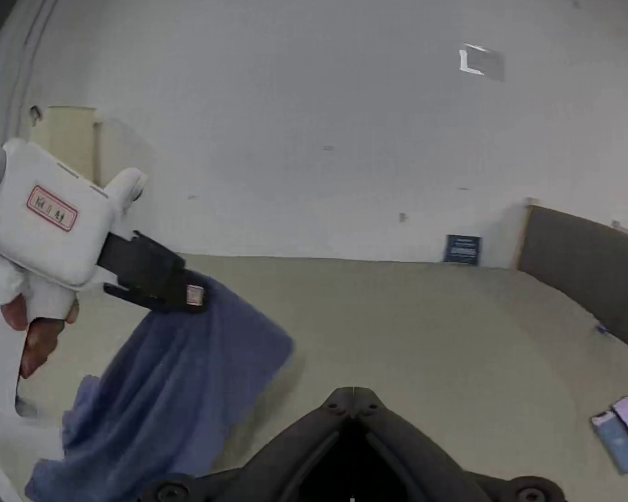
**camera to pixel (x=453, y=154) distance pls
Measure in cm.**
Depth: 98.4 centimetres.

**Report the point-to-point distance between pixel (x=366, y=144) and pixel (x=403, y=77). Measure in cm.**
My estimate is 35.5 centimetres.

**Give the depth of pixel (x=366, y=267) relative to the camera. Measure in cm.**
The depth is 101.2 centimetres.

